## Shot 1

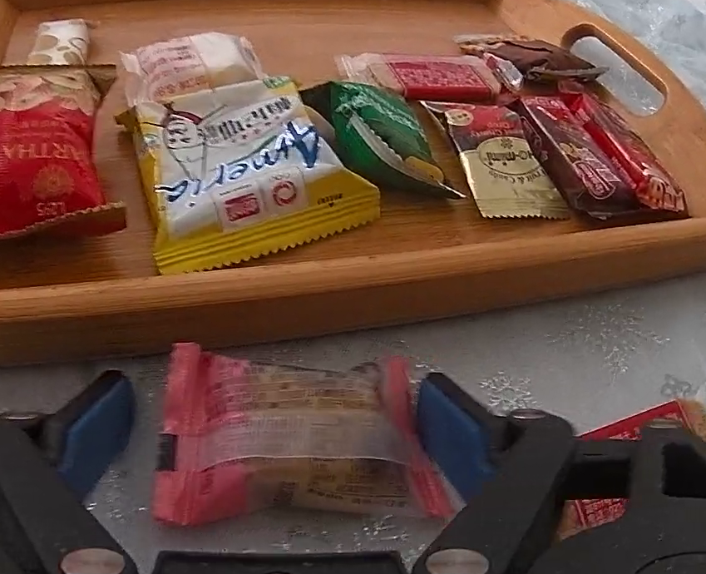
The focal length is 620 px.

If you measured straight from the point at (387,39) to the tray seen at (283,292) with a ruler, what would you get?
Just about 20.3 cm.
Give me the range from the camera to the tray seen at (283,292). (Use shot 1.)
Roughly 15.7 cm.
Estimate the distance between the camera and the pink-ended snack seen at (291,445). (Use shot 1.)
Maybe 13.0 cm.
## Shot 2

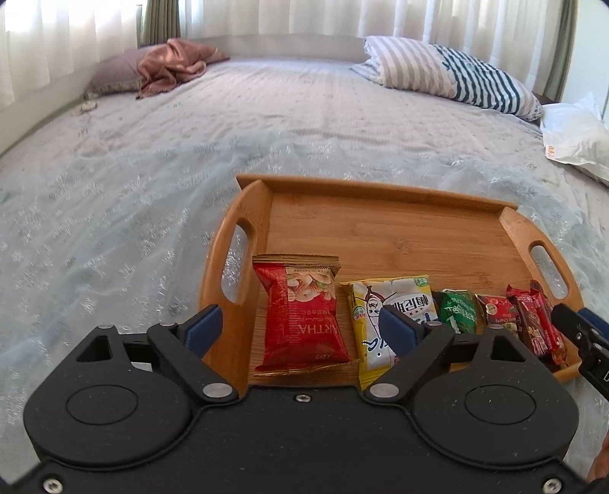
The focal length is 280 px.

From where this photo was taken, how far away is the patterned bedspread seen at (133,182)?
The patterned bedspread seen at (133,182) sits about 31.5 cm away.
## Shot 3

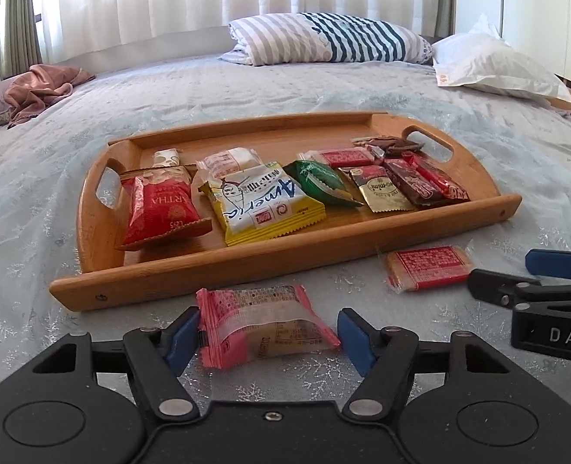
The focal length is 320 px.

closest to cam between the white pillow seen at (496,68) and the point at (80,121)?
That's the point at (80,121).
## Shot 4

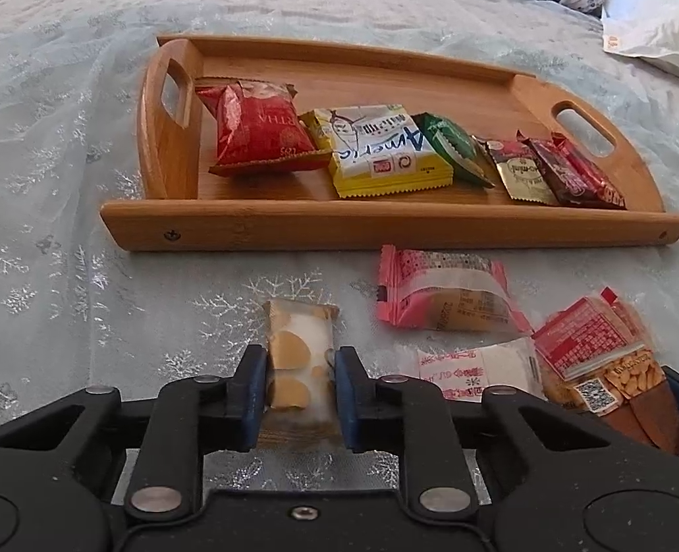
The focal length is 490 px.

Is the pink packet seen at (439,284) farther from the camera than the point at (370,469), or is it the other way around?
That would be the pink packet seen at (439,284).
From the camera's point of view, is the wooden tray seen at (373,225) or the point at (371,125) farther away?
The point at (371,125), I'd say.
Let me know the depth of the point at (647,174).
Depth: 31.1 cm.
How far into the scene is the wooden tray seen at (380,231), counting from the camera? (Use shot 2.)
That's 27.4 cm.
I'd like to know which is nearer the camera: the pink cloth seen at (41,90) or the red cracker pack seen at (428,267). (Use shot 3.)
the red cracker pack
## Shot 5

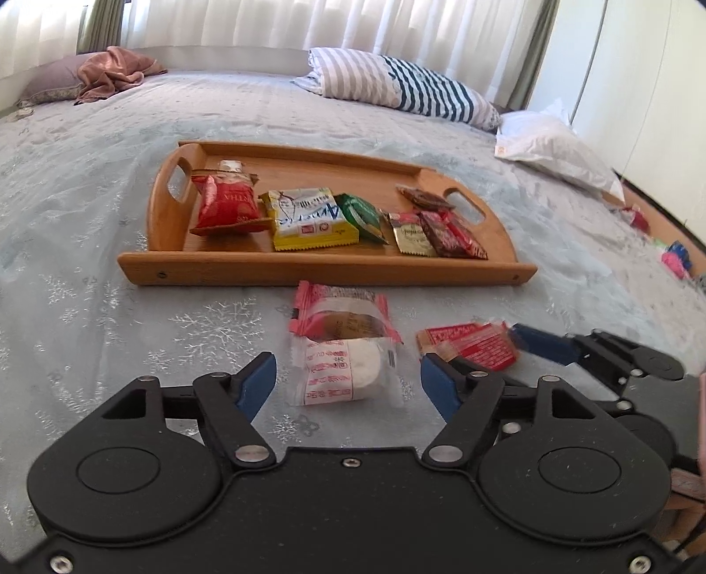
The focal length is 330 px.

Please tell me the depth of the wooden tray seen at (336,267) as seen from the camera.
Estimated at 23.0 cm.
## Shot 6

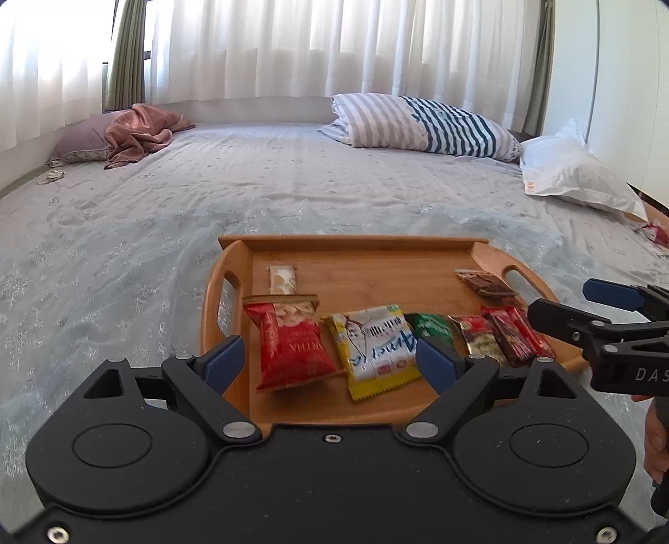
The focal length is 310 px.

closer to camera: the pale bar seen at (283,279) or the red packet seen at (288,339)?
It's the red packet.
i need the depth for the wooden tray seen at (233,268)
The depth is 29.6 cm.
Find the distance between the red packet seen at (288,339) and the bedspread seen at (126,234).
About 32.0 cm, straight-line.
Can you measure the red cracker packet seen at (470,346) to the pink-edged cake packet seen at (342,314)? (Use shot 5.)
My estimate is 8.8 cm.
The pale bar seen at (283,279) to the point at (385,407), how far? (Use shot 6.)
The distance is about 15.4 cm.
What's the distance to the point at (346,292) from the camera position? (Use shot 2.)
It's roughly 21.1 cm from the lens.
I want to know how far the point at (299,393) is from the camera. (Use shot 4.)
Looks like 13.7 cm.
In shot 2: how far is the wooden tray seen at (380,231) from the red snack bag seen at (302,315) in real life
Close to 14.3 cm.
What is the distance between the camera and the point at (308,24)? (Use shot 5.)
It's 121.0 cm away.
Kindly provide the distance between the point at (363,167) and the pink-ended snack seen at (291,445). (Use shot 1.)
It comes to 10.9 cm.
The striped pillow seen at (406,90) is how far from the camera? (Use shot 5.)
The depth is 112.4 cm.
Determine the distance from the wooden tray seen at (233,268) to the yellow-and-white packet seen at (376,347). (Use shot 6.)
The distance is about 15.7 cm.
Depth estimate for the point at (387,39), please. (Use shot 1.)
Somewhere near 30.8 cm.
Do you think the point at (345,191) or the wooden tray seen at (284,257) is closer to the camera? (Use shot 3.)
The wooden tray seen at (284,257) is nearer.
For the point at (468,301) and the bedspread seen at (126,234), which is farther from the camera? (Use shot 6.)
The farther one is the bedspread seen at (126,234).
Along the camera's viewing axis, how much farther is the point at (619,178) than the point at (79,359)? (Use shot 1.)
Around 7.0 cm, I think.
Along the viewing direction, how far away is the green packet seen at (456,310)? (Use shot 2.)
Close to 17.8 cm.
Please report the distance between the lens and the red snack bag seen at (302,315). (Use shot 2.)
I'd say 16.5 cm.
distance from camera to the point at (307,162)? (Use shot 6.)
Close to 78.7 cm.
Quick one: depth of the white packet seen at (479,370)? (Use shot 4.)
17.1 cm or so.
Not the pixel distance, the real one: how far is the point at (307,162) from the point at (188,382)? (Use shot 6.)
Around 77.0 cm, point to point.
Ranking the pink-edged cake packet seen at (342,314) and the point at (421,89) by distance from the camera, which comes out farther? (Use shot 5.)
The farther one is the point at (421,89).
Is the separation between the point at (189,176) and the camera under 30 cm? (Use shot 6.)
no
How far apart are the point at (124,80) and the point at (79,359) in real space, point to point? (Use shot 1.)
About 14.6 cm.
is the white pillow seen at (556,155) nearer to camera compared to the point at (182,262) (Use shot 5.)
no
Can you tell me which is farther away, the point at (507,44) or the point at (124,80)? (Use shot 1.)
The more distant is the point at (507,44).
